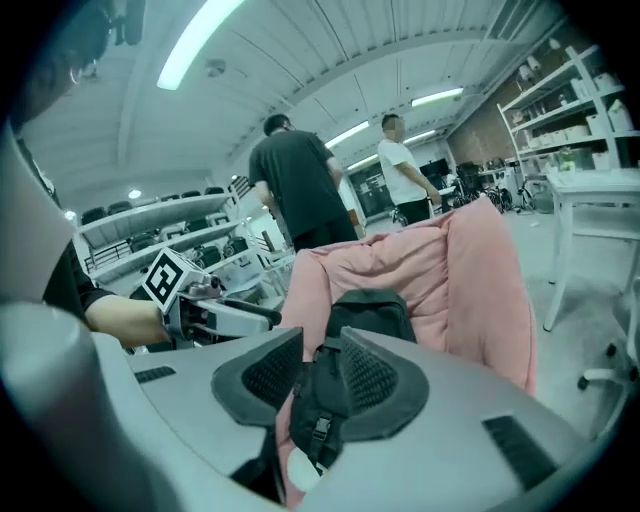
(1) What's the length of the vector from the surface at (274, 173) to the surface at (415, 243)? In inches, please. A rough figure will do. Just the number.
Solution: 31
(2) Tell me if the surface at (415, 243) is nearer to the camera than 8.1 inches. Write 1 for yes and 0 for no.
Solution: 0
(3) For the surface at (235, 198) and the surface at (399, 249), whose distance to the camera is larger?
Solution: surface at (235, 198)
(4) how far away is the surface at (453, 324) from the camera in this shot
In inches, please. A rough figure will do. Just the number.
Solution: 10
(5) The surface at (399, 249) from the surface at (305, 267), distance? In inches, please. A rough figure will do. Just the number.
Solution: 13
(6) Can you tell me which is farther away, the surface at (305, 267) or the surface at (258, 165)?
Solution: surface at (258, 165)
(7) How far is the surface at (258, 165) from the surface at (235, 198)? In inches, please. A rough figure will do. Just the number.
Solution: 60
